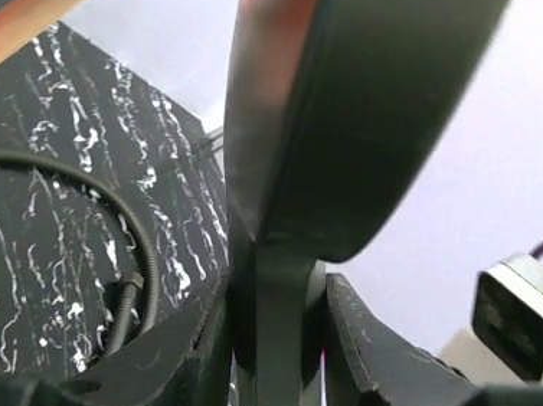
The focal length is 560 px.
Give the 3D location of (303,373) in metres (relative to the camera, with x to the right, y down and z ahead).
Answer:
(0.007, 0.039, 0.129)

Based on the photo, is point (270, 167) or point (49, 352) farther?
point (49, 352)

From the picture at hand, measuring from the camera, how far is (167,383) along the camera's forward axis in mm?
76

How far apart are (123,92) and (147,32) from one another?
97 mm

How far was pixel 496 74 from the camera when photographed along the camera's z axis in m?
0.909

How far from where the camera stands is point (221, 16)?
2.745 ft

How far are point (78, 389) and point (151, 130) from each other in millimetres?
772

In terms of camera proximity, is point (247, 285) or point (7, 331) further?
point (7, 331)

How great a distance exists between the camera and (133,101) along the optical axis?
812 mm

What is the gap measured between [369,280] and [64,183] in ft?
1.726

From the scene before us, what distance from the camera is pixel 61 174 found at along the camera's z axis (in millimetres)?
558

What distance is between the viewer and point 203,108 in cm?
102.5

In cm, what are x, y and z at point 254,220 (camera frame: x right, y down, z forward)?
(-0.3, 0.4, 11.0)

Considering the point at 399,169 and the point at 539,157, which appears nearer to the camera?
the point at 399,169

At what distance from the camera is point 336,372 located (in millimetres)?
102

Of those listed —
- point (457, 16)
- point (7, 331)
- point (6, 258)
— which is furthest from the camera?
point (6, 258)

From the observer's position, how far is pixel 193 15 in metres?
0.816

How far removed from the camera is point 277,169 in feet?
0.317

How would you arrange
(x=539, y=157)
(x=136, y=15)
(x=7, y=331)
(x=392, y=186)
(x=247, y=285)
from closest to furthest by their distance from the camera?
(x=392, y=186)
(x=247, y=285)
(x=7, y=331)
(x=136, y=15)
(x=539, y=157)

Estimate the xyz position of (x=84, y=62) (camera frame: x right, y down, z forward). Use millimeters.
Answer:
(-242, -182, 734)

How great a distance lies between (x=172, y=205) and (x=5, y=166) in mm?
281

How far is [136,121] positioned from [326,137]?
2.401ft
